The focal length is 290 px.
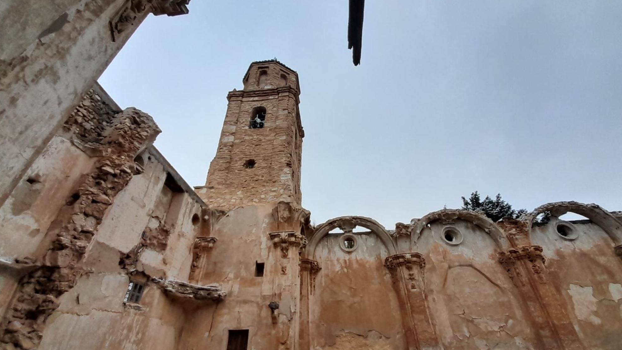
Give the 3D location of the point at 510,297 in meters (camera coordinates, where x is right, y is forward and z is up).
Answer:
(6.67, 9.86, -4.10)

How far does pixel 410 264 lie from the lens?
10167 mm

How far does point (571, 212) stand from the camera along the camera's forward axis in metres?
11.5

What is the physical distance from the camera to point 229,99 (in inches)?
606

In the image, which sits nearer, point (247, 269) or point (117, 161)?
point (117, 161)

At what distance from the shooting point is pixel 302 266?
1047cm

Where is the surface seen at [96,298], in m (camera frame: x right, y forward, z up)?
(-4.20, 5.74, -2.41)

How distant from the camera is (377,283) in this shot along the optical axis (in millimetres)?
10375

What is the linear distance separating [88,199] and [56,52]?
379cm

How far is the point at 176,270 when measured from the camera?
8.57m

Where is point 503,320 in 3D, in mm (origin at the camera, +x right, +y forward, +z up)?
(6177, 9452, -4659)

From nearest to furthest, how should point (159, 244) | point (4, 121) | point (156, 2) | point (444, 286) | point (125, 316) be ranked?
point (4, 121)
point (156, 2)
point (125, 316)
point (159, 244)
point (444, 286)

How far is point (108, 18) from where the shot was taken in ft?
9.55

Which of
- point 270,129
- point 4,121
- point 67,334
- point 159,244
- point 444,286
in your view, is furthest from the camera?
point 270,129

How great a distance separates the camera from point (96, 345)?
5.57m

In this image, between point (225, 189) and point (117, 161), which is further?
point (225, 189)

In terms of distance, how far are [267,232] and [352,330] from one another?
166 inches

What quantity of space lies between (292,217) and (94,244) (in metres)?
5.41

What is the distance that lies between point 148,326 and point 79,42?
668 centimetres

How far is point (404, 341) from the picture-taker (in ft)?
30.1

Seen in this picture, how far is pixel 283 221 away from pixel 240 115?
6987mm

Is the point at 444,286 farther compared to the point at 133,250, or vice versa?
the point at 444,286

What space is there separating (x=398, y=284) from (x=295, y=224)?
161 inches
